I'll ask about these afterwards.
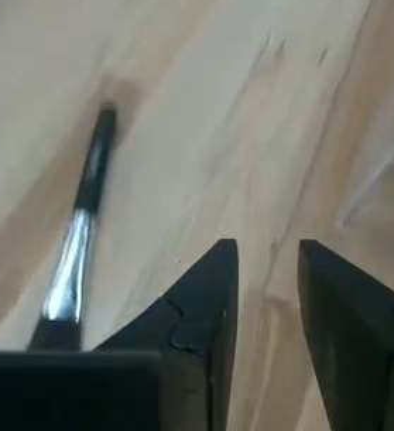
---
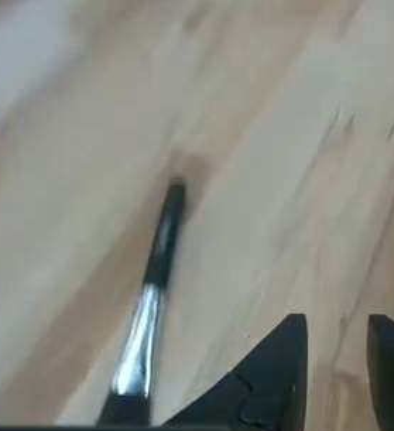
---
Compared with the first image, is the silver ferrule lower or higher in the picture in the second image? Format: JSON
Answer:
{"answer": "lower"}
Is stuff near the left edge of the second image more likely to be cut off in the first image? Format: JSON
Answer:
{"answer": "yes"}
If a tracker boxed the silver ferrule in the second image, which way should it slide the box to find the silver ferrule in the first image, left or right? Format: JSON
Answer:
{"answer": "left"}
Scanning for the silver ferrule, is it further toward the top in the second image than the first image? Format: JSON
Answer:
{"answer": "no"}
